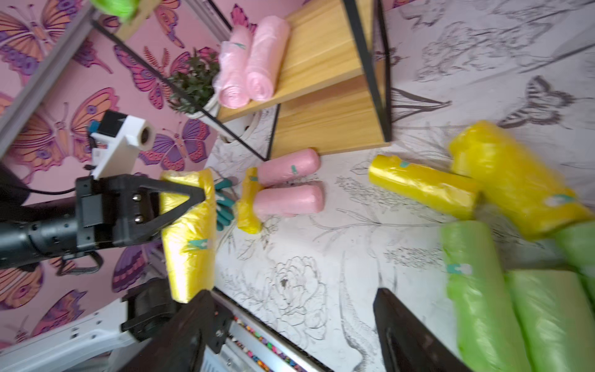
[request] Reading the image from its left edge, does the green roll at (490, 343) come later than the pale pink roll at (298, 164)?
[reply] Yes.
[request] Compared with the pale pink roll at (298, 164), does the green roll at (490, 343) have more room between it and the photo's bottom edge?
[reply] No.
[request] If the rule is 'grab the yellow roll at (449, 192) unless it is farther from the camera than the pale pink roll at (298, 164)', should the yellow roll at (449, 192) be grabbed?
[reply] Yes.
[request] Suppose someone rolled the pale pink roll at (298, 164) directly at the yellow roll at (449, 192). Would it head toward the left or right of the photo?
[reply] Right.
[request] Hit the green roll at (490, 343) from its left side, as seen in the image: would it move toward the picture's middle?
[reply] No.
